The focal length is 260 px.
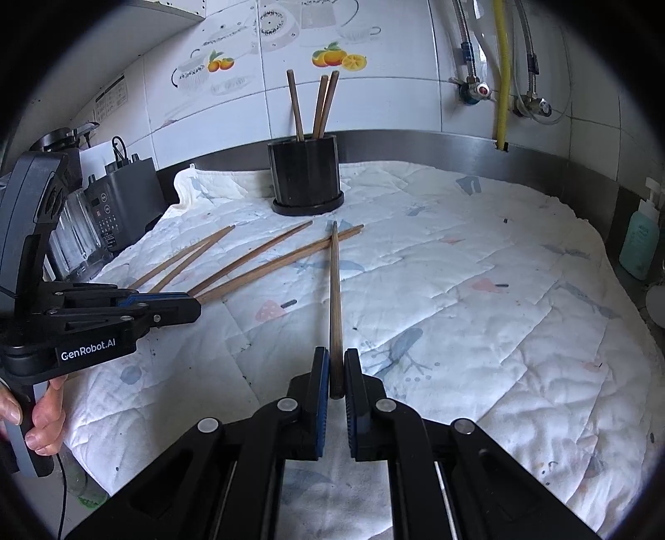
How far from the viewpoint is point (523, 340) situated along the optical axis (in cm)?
13.8

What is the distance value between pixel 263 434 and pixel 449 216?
34.3 centimetres

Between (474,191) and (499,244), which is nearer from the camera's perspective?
(499,244)

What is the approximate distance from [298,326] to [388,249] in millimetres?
131

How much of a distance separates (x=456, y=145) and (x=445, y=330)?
386 mm

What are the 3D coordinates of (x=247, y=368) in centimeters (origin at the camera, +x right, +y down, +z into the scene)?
(-5.5, 5.2, 14.9)

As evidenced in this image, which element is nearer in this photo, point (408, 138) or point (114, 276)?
point (114, 276)

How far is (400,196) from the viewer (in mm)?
391

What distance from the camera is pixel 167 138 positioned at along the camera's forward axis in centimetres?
43.8

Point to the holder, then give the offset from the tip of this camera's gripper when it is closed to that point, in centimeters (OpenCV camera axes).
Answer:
(305, 175), offset (-4.0, -19.0, 19.7)

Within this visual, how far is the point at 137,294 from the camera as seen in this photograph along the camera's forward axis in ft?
0.460

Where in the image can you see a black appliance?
(121, 204)

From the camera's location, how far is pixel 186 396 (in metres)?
0.130

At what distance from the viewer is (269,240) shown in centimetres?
29.6

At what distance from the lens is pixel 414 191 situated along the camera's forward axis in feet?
1.305

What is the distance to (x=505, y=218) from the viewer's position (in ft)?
1.002

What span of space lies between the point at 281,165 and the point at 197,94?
0.336 meters

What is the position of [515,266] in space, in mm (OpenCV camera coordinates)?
(184, -20, 210)

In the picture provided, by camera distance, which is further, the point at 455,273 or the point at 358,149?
the point at 358,149
